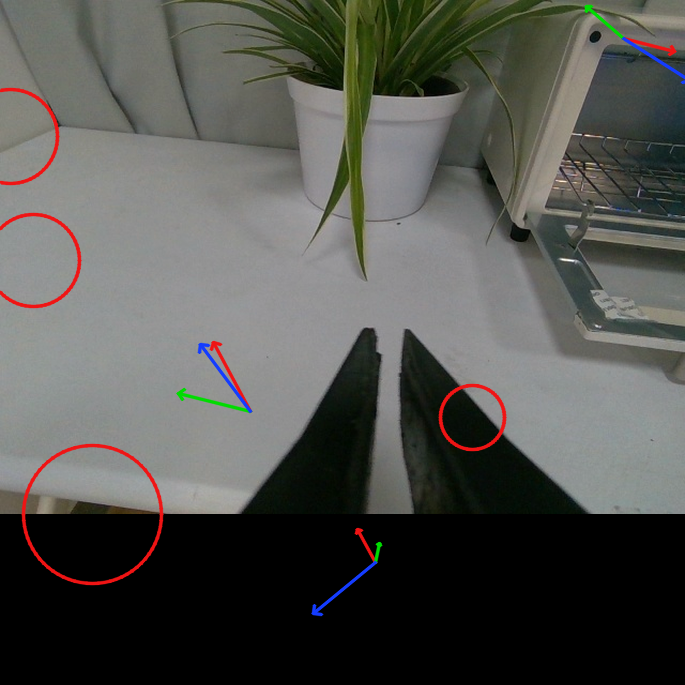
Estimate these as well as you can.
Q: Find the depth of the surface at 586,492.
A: 223 millimeters
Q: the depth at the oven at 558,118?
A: 345 millimeters
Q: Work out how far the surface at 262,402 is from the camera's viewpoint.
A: 259 millimeters
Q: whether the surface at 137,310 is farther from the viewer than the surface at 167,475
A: Yes
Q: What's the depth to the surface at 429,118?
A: 382 millimeters
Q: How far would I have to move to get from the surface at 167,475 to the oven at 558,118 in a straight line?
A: 371 millimeters
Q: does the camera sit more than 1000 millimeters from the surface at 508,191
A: No
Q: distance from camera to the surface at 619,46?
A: 312 millimeters
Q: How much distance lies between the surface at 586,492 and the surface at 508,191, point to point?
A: 281 millimeters
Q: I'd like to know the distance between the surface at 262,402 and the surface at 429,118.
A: 277 millimeters
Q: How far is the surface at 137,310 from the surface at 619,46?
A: 409 millimeters
